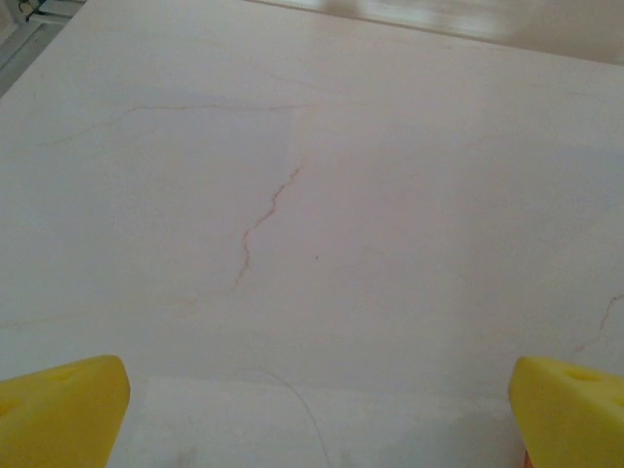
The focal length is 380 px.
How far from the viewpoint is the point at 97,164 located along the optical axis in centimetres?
23.7

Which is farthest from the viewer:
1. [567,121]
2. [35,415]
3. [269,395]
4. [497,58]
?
[497,58]

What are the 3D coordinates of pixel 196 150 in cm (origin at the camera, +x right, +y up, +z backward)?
(-7.8, 5.5, -25.6)

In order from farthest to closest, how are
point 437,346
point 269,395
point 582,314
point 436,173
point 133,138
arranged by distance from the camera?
point 436,173, point 133,138, point 582,314, point 437,346, point 269,395

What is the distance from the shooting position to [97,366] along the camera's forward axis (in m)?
0.084

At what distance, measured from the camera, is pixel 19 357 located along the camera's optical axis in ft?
0.552

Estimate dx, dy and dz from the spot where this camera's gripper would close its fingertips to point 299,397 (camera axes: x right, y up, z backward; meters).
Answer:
(-0.007, -0.041, -0.082)

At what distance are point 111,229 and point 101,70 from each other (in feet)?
0.505

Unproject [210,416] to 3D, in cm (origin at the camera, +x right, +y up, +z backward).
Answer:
(-4.5, -8.0, -16.6)

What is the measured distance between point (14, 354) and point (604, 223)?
36.1 centimetres

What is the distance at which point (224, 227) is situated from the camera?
0.734 feet

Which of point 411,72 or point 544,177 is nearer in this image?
point 544,177

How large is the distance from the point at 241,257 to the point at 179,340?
0.178 ft

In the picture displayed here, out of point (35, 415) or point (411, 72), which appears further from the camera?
point (411, 72)

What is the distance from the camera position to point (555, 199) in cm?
27.8

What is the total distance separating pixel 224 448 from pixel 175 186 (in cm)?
14.9

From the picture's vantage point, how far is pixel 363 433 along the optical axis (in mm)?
171

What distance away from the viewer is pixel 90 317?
183mm

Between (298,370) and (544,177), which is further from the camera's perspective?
(544,177)

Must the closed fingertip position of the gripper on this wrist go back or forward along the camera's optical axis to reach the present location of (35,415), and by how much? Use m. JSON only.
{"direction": "back", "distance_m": 0.028}

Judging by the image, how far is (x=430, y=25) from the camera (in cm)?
40.1

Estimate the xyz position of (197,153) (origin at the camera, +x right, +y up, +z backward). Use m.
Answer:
(-0.077, 0.053, -0.255)

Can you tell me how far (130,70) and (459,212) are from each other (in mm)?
268

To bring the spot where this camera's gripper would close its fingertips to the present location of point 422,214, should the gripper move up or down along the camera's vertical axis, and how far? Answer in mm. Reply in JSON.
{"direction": "up", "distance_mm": 47}

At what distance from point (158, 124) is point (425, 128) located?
20.1 cm

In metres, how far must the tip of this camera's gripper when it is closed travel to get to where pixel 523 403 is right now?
0.048

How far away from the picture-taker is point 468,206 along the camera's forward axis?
0.261 meters
